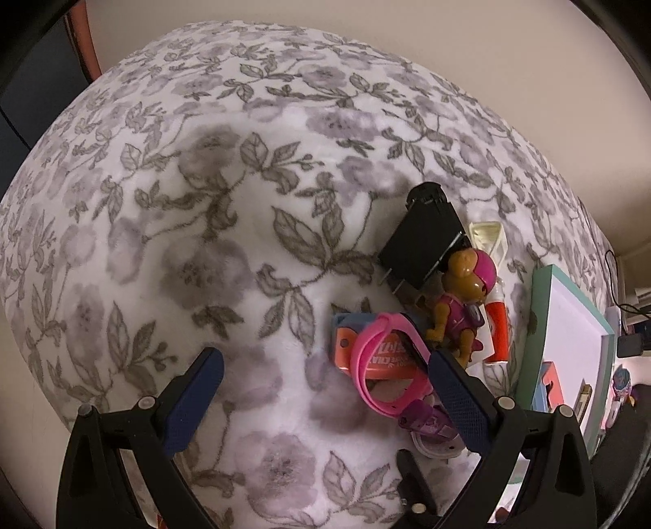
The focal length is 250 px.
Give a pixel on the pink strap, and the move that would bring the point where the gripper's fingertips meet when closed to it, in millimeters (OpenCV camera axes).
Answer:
(362,368), offset (21, 14, 0)

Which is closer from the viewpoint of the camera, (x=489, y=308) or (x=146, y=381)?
(x=146, y=381)

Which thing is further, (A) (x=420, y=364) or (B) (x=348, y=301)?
(B) (x=348, y=301)

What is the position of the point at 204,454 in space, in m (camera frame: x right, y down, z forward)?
(-0.085, 0.124, 0.130)

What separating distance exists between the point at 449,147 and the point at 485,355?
22.2 centimetres

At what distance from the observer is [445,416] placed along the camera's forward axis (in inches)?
5.16

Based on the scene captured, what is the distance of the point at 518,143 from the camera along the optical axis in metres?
0.281

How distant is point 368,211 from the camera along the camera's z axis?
0.196 metres

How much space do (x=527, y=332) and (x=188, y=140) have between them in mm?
393

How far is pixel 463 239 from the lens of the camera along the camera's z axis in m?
0.149

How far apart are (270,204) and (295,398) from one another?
5.63 inches

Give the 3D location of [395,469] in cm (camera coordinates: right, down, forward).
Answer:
(5.5, 14.6, 14.6)

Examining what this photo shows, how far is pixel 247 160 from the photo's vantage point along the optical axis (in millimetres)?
192

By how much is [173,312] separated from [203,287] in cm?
3.0

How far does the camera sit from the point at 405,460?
124 mm

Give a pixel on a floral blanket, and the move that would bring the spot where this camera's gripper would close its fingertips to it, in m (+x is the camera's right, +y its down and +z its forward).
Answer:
(204, 204), offset (-0.096, -0.095, 0.047)

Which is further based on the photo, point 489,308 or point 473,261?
point 489,308

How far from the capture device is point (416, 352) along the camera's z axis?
5.41 inches

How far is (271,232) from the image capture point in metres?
0.179

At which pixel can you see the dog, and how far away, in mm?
(464, 301), 141 mm
